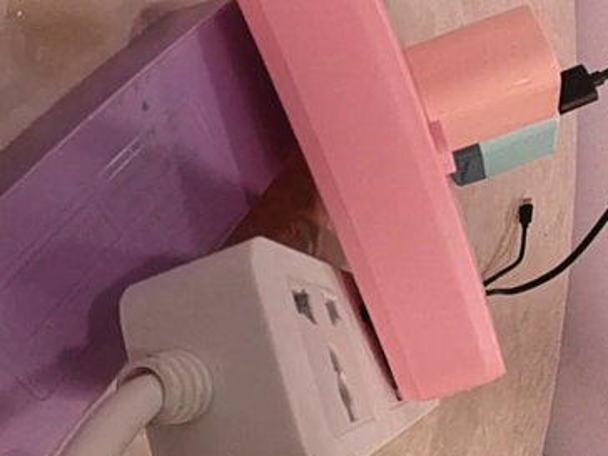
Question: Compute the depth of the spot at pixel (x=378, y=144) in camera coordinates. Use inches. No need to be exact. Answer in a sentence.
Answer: From the viewpoint of this photo, the spot at pixel (x=378, y=144) is 5 in away.

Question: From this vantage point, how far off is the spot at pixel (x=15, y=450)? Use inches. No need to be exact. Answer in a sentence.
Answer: From the viewpoint of this photo, the spot at pixel (x=15, y=450) is 4 in away.

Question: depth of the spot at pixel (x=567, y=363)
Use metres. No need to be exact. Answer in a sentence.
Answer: In this image, the depth of the spot at pixel (x=567, y=363) is roughly 0.68 m.

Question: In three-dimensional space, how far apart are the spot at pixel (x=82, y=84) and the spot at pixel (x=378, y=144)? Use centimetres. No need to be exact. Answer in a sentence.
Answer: The 3D distance between the spot at pixel (x=82, y=84) and the spot at pixel (x=378, y=144) comes to 8 cm.

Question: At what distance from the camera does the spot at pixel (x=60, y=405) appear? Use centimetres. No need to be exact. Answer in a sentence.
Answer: From the lens, the spot at pixel (x=60, y=405) is about 12 cm away.

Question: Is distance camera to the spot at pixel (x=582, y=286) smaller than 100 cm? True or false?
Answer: True

